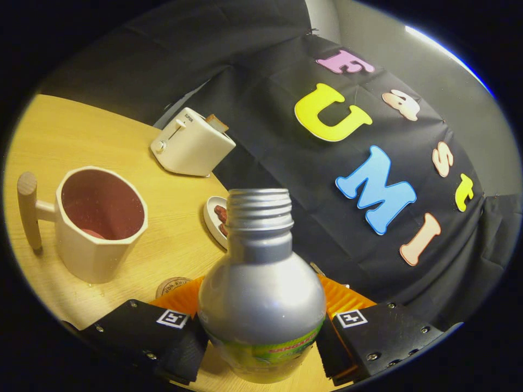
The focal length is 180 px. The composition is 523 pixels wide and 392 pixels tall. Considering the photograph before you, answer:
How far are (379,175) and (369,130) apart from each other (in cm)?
23.6

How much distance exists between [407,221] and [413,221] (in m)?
0.044

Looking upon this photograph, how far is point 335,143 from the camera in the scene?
0.657 meters

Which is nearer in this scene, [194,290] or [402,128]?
[194,290]

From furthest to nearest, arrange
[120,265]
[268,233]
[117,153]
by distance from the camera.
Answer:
[117,153] → [120,265] → [268,233]

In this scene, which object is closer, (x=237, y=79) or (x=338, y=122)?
(x=338, y=122)

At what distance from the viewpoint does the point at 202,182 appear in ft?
1.736

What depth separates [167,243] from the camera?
230 mm

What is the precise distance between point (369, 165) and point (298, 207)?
36.1 cm

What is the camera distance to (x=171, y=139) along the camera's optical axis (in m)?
0.369

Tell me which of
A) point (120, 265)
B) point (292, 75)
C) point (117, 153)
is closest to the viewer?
point (120, 265)

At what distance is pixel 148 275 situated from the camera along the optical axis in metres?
0.160

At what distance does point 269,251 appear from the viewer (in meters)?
0.075

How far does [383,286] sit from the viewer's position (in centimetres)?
56.8

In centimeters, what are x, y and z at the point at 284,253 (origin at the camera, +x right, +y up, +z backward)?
(1.1, -3.1, -7.9)

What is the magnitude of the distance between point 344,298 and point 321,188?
0.612 metres

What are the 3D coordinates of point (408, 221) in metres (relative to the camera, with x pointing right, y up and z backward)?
(0.644, -0.118, -0.580)

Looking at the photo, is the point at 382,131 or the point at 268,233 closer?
the point at 268,233

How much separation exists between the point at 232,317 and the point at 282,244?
4.6 cm

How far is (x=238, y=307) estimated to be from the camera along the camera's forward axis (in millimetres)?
62

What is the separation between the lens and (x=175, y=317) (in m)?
0.060

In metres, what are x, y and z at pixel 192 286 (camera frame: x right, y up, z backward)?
(-0.046, -0.070, -0.099)

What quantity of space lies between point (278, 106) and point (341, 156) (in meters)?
0.369
